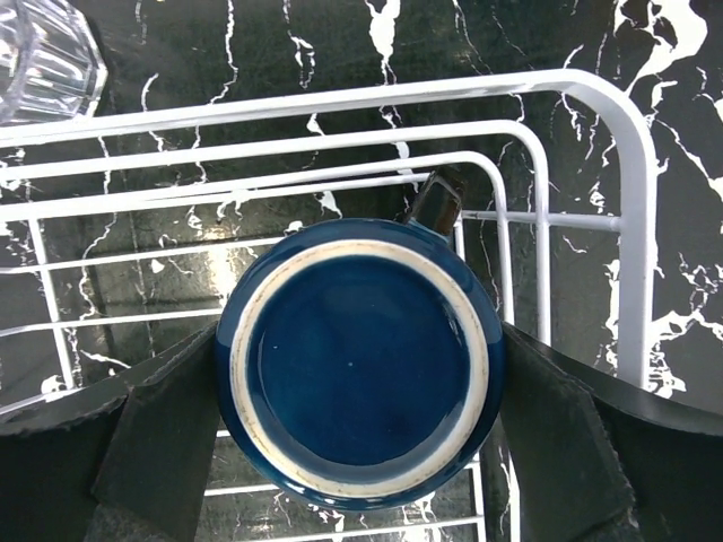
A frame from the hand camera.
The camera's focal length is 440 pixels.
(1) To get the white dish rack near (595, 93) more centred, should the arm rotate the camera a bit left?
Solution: No
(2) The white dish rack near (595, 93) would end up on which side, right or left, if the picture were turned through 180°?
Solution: Left
